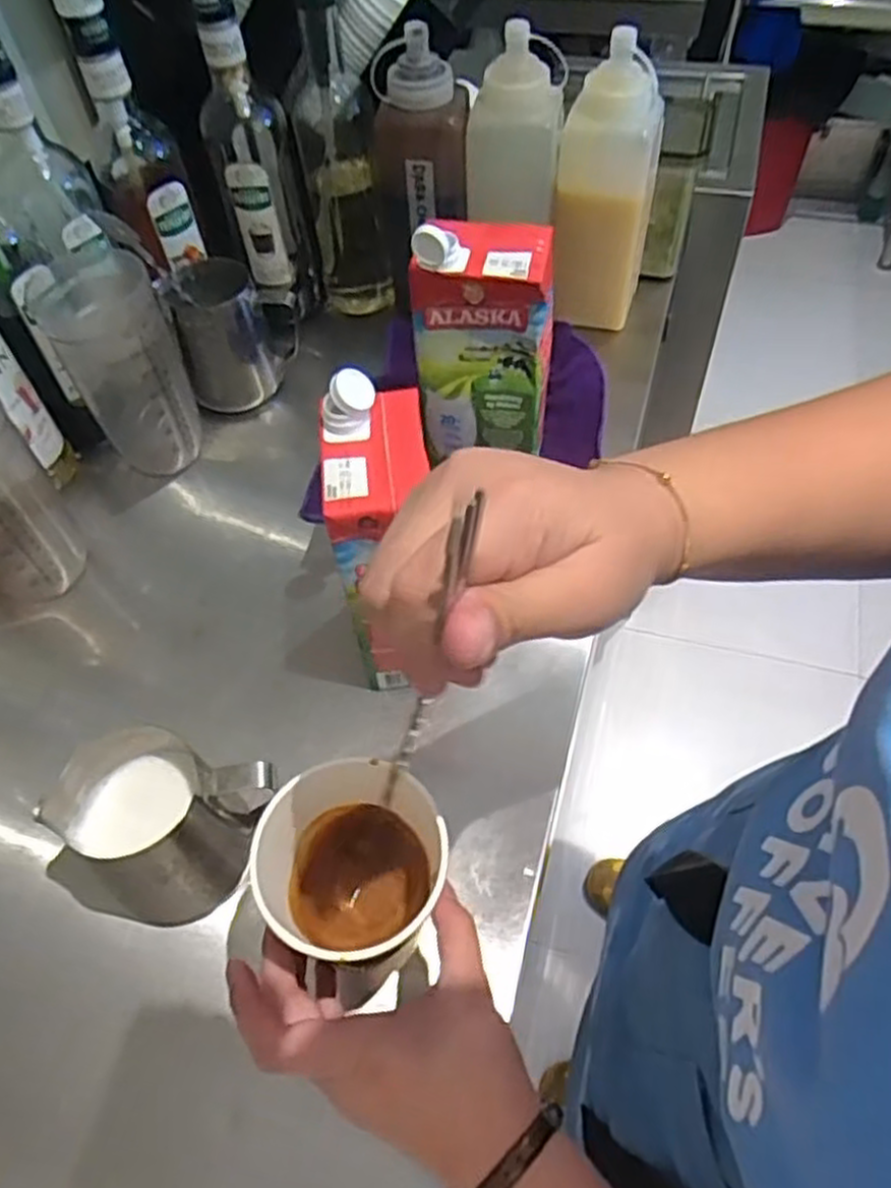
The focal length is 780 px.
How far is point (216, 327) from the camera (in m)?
0.693
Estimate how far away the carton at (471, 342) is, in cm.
59.2
